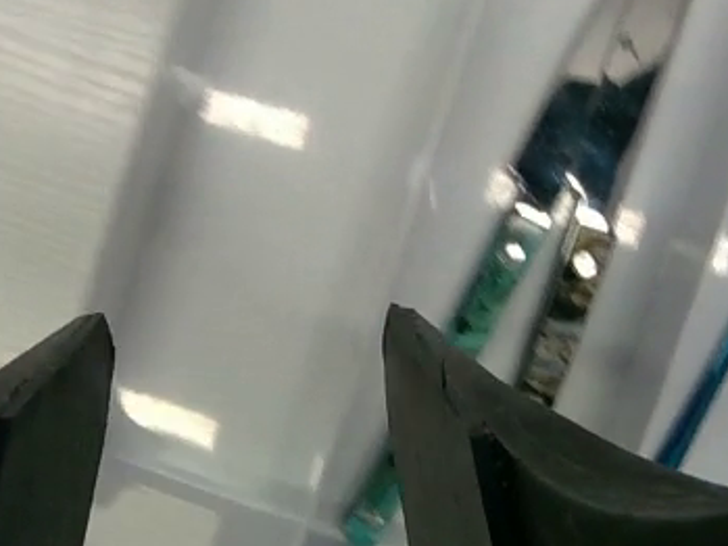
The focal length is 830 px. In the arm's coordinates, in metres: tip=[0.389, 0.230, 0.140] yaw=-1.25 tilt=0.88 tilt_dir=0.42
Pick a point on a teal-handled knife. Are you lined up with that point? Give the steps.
Teal-handled knife: pixel (589, 123)
Going straight down, the gripper lands at: (300, 285)
Offset right in the picture ~ 0.086 m
Offset up in the picture ~ 0.047 m
Picture right, in the arm's axes = (cos(yaw), sin(yaw)) = (cos(-1.25), sin(-1.25)) = (0.315, -0.949)
Picture up, in the arm's axes = (-sin(yaw), cos(yaw)) = (0.949, 0.315)
Move = offset right * picture right + offset up * picture up = 0.086 * (0.315, -0.949) + 0.047 * (0.949, 0.315) = (0.072, -0.067) m
Target = tip + move = (0.389, 0.230) + (0.072, -0.067) = (0.461, 0.163) m
Distance to move = sqrt(0.072**2 + (-0.067)**2) = 0.098 m
Lined up (within 0.02 m)? 0.098 >= 0.02, so no
